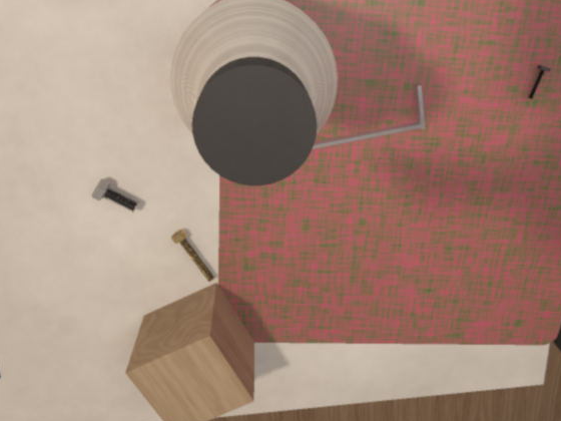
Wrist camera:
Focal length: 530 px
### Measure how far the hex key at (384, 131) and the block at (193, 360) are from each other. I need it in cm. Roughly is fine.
17 centimeters

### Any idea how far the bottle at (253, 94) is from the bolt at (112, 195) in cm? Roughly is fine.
21 centimeters

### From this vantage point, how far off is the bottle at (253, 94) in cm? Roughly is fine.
12 centimeters

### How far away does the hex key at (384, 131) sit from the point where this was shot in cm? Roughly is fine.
31 centimeters

